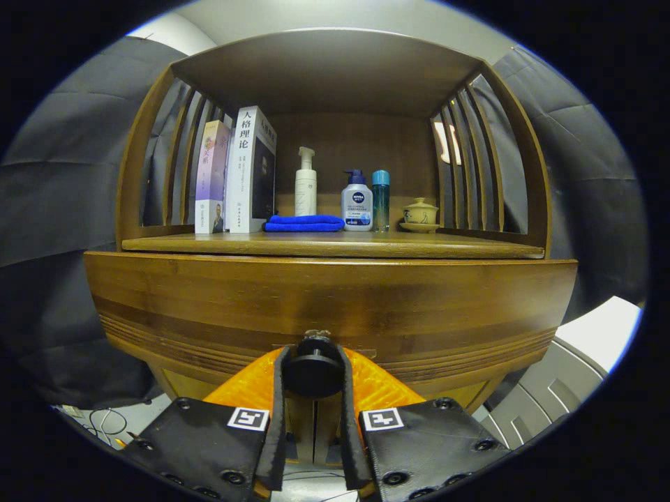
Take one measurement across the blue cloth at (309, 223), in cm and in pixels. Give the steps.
Actual size ≈ 13.4 cm
Opposite edges: (266, 223), (344, 223)
Size in the image = 344 − 266 = 78 px
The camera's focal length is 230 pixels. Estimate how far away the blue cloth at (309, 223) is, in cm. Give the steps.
Depth = focal length × actual size ÷ size in the image = 230 × 13.4 ÷ 78 = 39.5 cm
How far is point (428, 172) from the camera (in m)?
0.505
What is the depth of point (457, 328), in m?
0.160
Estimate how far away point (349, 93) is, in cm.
39.5
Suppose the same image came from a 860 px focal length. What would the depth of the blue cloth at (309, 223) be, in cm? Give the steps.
Depth = focal length × actual size ÷ size in the image = 860 × 13.4 ÷ 78 = 147.7 cm
